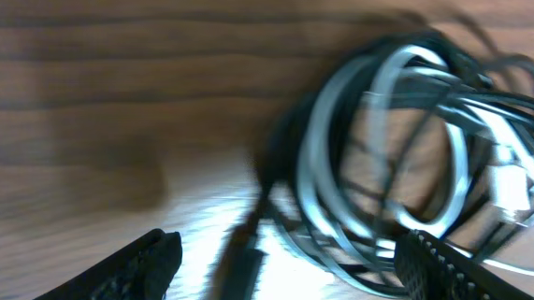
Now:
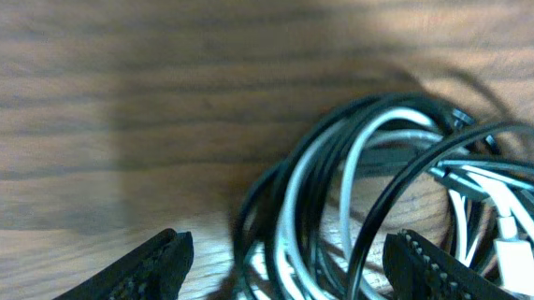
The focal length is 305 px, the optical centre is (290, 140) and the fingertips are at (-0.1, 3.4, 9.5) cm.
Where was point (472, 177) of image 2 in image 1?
[475, 111]
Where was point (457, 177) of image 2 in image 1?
[462, 111]
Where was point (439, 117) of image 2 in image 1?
[447, 55]
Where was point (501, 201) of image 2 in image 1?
[499, 132]
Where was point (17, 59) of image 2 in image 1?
out of view
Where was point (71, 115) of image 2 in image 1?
[81, 42]
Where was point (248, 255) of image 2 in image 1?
[272, 190]
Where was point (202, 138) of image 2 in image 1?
[224, 70]
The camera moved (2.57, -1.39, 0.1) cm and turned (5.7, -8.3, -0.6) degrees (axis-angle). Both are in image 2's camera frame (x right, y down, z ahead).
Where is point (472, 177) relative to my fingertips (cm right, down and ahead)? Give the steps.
In image 1: (475, 111)
Lens distortion: small
Corrected for the turn = (475, 111) rotated by (-5.7, 8.3, 0.6) degrees = (541, 142)
Parallax in x = 541 − 472 = 69 px
Pixels from centre = 541 − 290 = 251 px
Depth = (focal length × move right − pixels from centre × move ahead) / parallax = (305 × 2.57 − 251 × 0.1) / 69 = (783.85 − 25.1) / 69 = 758.75 / 69 = 11.0 cm
Right of the camera = (x − centre x) × depth / focal length = (472 − 290) × 11.0 / 305 = 6.6 cm
Down from the camera = (y − centre y) × depth / focal length = (177 − 140) × 11.0 / 305 = 1.3 cm
From the fingertips = (right, down, depth) − fingertips = (6.6, 1.3, 11.0) − (-0.1, 3.4, 9.5) = (6.7, -2.1, 1.5) cm
If I closed now, would that point be between the fingertips? no
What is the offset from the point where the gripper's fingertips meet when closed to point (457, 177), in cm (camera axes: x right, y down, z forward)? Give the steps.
In image 1: (462, 111)
Lens distortion: small
Corrected for the turn = (462, 111) rotated by (-5.7, 8.3, 0.6) degrees = (525, 142)
Parallax in x = 525 − 457 = 68 px
Pixels from centre = 525 − 290 = 235 px
Depth = (focal length × move right − pixels from centre × move ahead) / parallax = (305 × 2.57 − 235 × 0.1) / 68 = (783.85 − 23.5) / 68 = 760.35 / 68 = 11.2 cm
Right of the camera = (x − centre x) × depth / focal length = (457 − 290) × 11.2 / 305 = 6.1 cm
Down from the camera = (y − centre y) × depth / focal length = (177 − 140) × 11.2 / 305 = 1.4 cm
From the fingertips = (right, down, depth) − fingertips = (6.1, 1.4, 11.2) − (-0.1, 3.4, 9.5) = (6.2, -2.0, 1.7) cm
If I closed now, would that point be between the fingertips? no
